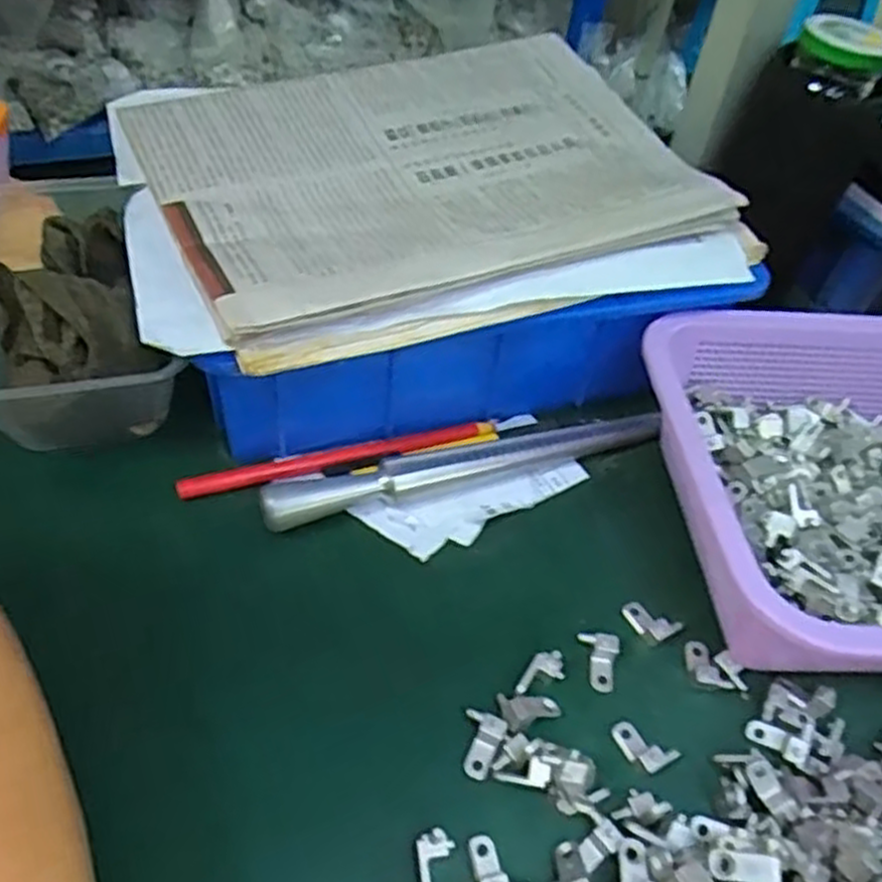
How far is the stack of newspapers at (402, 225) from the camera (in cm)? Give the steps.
Opposite edges: (142, 340), (758, 242)
True span ≈ 32.1 cm
Span in the image = sqrt((758 - 142)^2 + (340 - 242)^2) = 624 px
Focal length ≈ 800 px
Distance = focal length * true span / span in the image = 800 * 32.1 / 624 = 41.2 cm
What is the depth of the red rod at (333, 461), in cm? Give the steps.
Opposite edges: (175, 491), (495, 425)
True span ≈ 16.5 cm
Span in the image = sqrt((495 - 175)^2 + (491 - 425)^2) = 327 px
Distance = focal length * true span / span in the image = 800 * 16.5 / 327 = 40.4 cm
